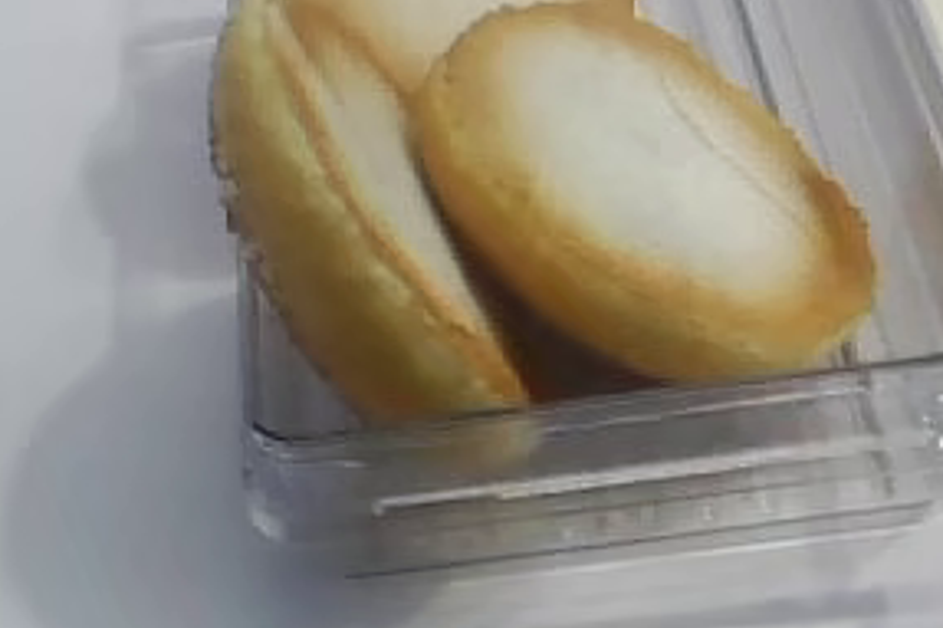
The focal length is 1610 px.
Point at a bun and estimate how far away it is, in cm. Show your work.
Pixel: (629, 185)
Endpoints: (455, 48), (823, 352)
Apparent span = √((823 - 455)² + (352 - 48)²) = 477 px
Physical span ≈ 8.9 cm
Distance from the camera = focal length × physical span / apparent span = 1610 × 8.9 / 477 = 30.0 cm
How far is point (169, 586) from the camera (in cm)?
31.4
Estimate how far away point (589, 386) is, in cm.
29.8
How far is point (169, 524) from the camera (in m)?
0.322
